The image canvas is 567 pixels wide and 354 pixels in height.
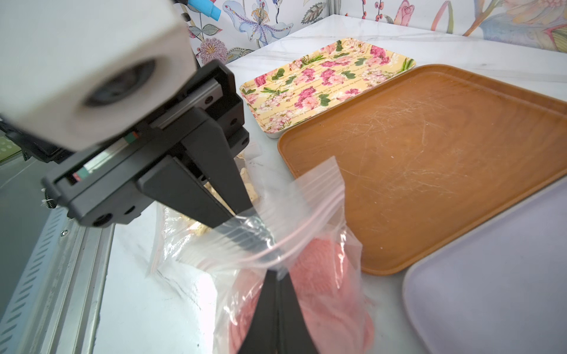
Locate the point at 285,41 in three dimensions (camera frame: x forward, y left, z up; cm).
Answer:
(62.5, -2.7, 37.6)

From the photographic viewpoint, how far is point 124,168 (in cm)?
8.5

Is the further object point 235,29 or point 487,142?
point 235,29

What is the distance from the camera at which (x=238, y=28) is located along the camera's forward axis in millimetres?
635

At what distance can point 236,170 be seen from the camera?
0.100 meters

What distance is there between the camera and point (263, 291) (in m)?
0.078

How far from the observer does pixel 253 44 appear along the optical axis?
679mm

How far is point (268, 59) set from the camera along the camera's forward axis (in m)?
0.563

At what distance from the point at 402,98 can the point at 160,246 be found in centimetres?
40.4

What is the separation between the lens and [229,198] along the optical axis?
0.099 metres

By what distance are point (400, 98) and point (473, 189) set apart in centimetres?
17.2

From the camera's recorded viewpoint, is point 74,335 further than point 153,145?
Yes

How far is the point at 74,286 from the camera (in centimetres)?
24.5

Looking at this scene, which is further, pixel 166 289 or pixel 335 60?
pixel 335 60

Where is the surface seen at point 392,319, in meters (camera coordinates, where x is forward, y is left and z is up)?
(0.155, -0.091, -0.110)

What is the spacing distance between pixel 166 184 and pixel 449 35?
0.582m

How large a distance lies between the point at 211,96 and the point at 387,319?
7.82 inches

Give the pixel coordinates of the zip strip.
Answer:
[312,231]
